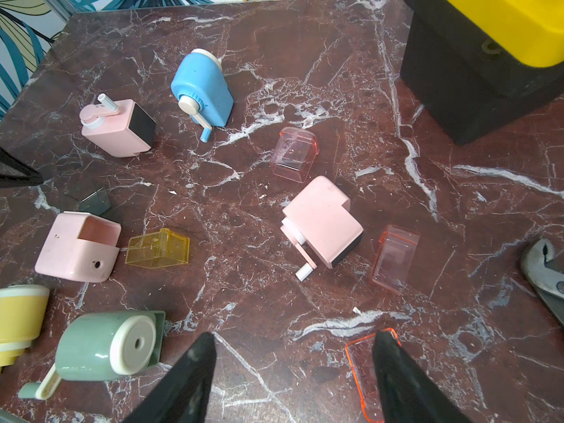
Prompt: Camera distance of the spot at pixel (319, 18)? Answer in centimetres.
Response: approximately 43.1 centimetres

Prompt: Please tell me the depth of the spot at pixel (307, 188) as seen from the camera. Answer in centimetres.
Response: approximately 26.8 centimetres

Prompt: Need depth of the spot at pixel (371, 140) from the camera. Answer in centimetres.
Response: approximately 32.8 centimetres

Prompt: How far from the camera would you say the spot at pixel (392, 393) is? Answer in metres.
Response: approximately 0.080 metres

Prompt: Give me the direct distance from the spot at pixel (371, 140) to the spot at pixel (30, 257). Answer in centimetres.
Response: approximately 54.5 centimetres

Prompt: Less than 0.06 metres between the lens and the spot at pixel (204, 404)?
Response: no

